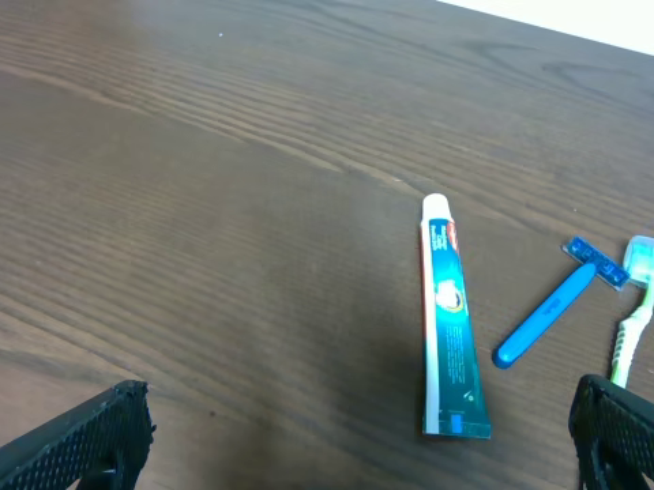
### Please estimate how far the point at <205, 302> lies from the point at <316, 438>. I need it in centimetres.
Approximately 9.4 centimetres.

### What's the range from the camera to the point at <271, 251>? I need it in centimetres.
Approximately 27.0 centimetres.

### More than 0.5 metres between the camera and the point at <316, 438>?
No.

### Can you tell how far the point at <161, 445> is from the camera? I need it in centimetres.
Approximately 19.8 centimetres.

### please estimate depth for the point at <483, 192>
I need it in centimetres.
Approximately 31.7 centimetres.

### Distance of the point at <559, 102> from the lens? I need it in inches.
Approximately 15.9 inches.

